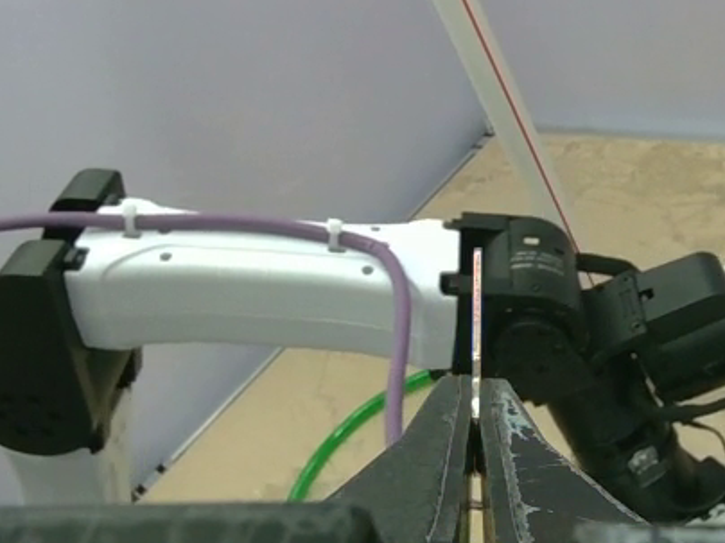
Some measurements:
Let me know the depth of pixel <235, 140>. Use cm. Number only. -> 95.9
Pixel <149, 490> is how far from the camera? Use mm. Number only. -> 889
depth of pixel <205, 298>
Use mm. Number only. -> 378
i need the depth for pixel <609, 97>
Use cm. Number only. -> 95.8
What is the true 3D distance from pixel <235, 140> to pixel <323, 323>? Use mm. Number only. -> 621
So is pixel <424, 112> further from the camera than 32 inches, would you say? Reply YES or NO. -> YES.
